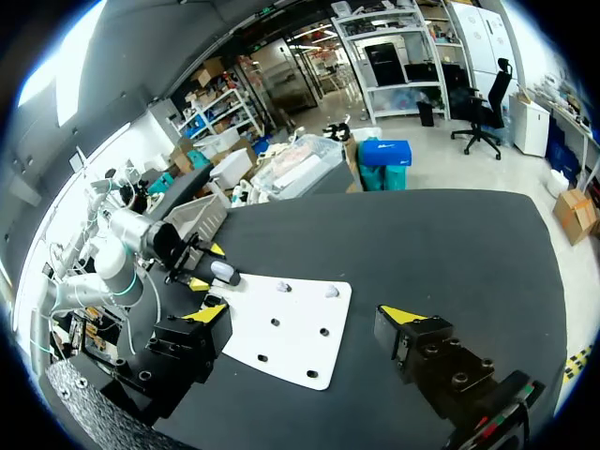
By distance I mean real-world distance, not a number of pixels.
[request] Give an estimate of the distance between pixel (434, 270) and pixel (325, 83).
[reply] Looks like 17.8 ft.
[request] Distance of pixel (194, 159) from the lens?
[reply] Estimated at 9.0 ft.
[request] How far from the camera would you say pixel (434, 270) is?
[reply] Approximately 0.8 ft.
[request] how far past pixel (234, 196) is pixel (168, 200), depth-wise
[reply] My estimate is 0.9 ft.
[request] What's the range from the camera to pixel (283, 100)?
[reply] I'd say 14.5 ft.
